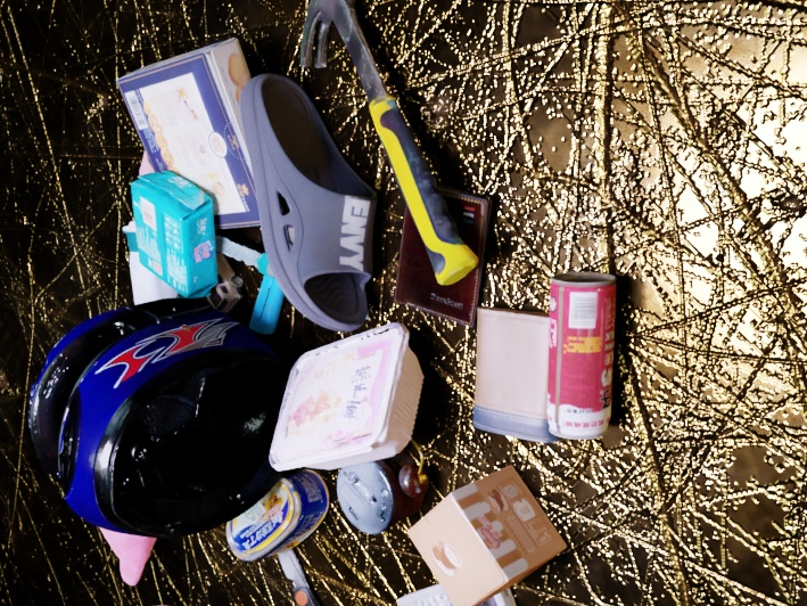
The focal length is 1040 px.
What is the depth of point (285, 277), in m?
1.109
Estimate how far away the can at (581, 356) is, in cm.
87.1
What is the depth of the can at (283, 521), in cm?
121.0
